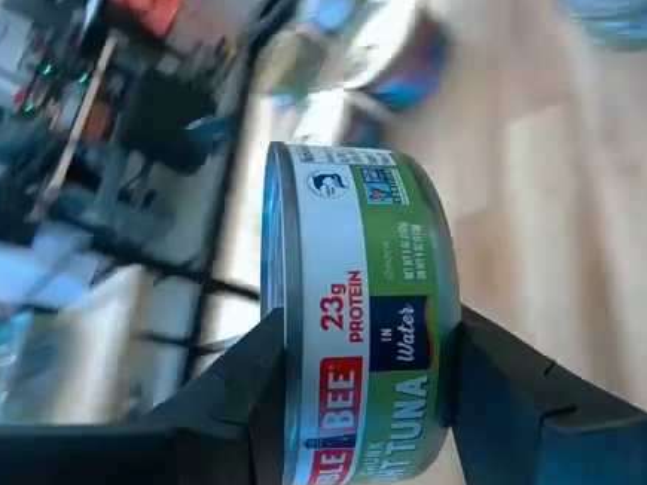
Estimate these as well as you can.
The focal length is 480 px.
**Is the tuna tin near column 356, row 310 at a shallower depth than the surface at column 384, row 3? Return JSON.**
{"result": true}

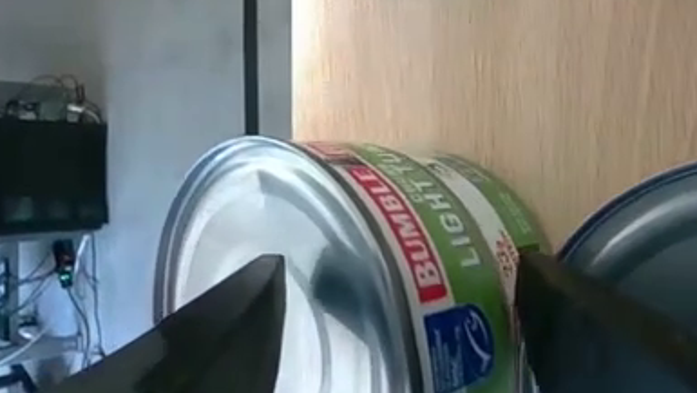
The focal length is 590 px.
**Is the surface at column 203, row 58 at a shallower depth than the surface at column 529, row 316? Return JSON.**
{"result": false}

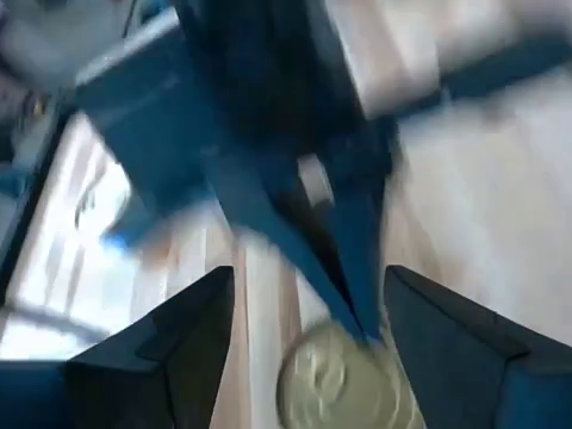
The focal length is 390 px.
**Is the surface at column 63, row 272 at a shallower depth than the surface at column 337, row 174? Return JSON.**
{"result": false}

